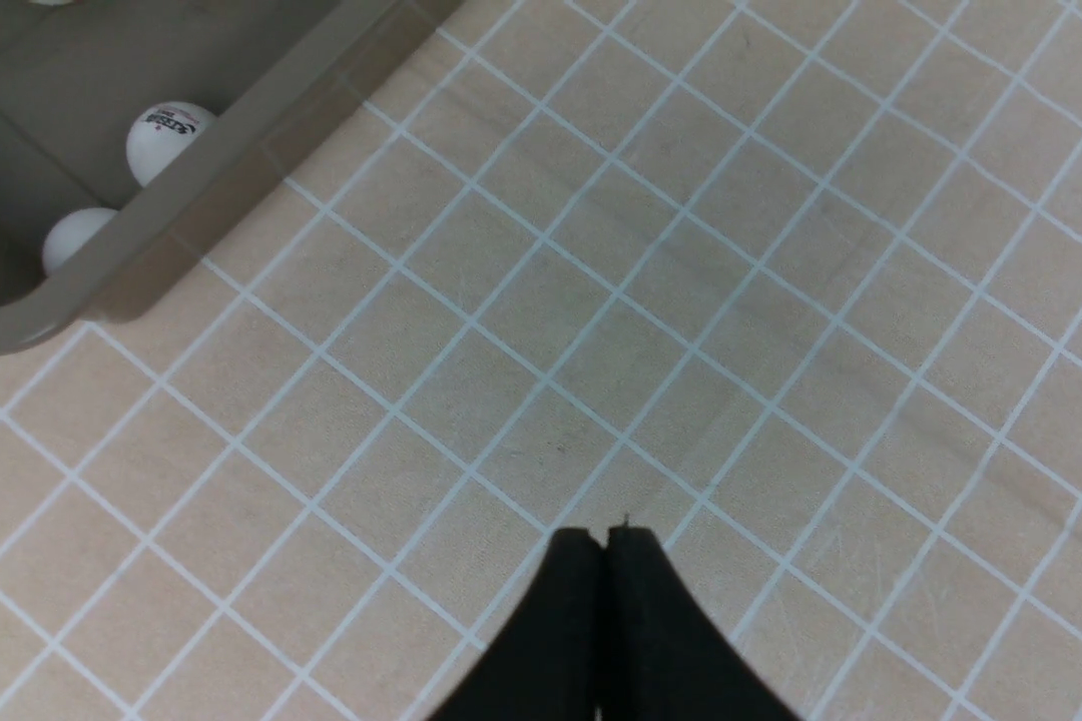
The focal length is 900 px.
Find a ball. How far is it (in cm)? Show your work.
Location: (171, 123)
Endpoints: (129, 163), (191, 104)
Apparent size = √((191 − 129)² + (163 − 104)²) = 86 px
True size ≈ 3.1 cm
Depth = focal length × true size / apparent size = 900 × 3.1 / 86 = 32.4 cm
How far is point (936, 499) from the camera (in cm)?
35.3
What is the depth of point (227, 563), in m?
0.335
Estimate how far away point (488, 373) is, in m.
0.356
